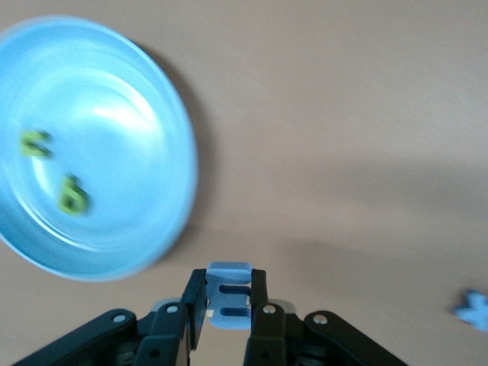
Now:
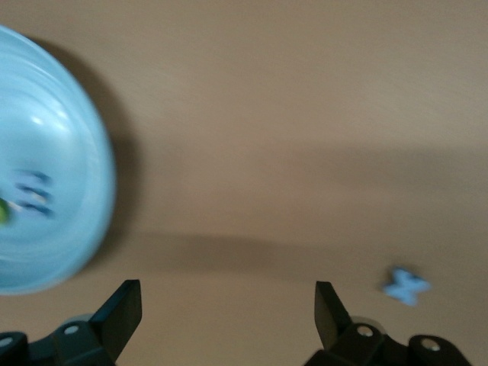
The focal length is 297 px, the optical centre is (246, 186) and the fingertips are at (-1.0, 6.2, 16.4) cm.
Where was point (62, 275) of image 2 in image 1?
[140, 266]
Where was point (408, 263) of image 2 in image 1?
[482, 287]
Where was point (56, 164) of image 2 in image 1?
[138, 161]
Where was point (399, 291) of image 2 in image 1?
[472, 315]
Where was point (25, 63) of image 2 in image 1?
[123, 66]
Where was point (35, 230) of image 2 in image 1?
[113, 222]
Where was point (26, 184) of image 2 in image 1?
[109, 178]
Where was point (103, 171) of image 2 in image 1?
[186, 169]
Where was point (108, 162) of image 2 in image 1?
[192, 161]
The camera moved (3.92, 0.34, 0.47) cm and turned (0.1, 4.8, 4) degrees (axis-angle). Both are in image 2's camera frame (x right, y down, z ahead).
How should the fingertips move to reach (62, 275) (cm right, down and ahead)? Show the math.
In image 1: (140, 266)
Lens distortion: small
Corrected for the turn = (140, 266) rotated by (-0.1, -4.8, -4) degrees = (117, 278)
Disparity in x = 117 - 62 = 55 px
Pixels from centre = 117 - 246 = -129 px
Depth = (focal length * move right - pixels from centre * move ahead) / disparity = (297 * 3.92 - (-129) * 0.47) / 55 = (1164.24 - (-60.63)) / 55 = 1224.87 / 55 = 22.3 cm
Right of the camera ≈ -14.0 cm
Down from the camera ≈ 6.8 cm
Offset = (right, down, depth) - fingertips = (-14.0, 6.8, 22.3) - (-1.0, 6.2, 16.4) = (-13.0, 0.6, 5.9) cm
Between the fingers? no
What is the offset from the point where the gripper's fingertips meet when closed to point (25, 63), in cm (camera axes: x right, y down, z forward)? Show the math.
In image 1: (123, 66)
Lens distortion: small
Corrected for the turn = (123, 66) rotated by (-0.1, -4.8, -4) degrees = (84, 72)
Disparity in x = 84 - 25 = 59 px
Pixels from centre = 84 - 246 = -162 px
Depth = (focal length * move right - pixels from centre * move ahead) / disparity = (297 * 3.92 - (-162) * 0.47) / 59 = (1164.24 - (-76.14)) / 59 = 1240.38 / 59 = 21.0 cm
Right of the camera ≈ -15.8 cm
Down from the camera ≈ -8.8 cm
Offset = (right, down, depth) - fingertips = (-15.8, -8.8, 21.0) - (-1.0, 6.2, 16.4) = (-14.8, -15.0, 4.6) cm
Between the fingers? no
